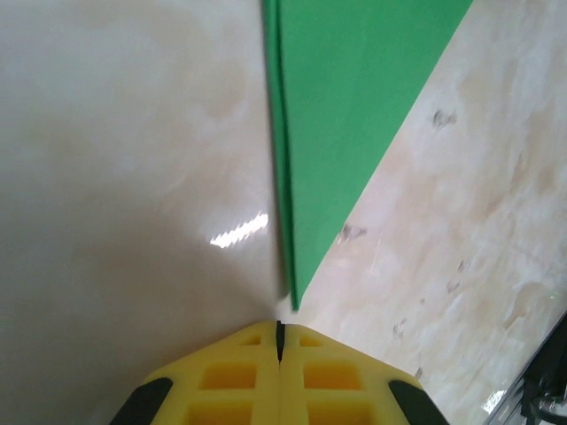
Compute the depth of the green paper at (x=351, y=64) in camera coordinates. I need it in centimetres. No need to be exact. Leave out the unit.
9
pointing line of jaws within 3 cm of the green paper at (x=351, y=64)
no
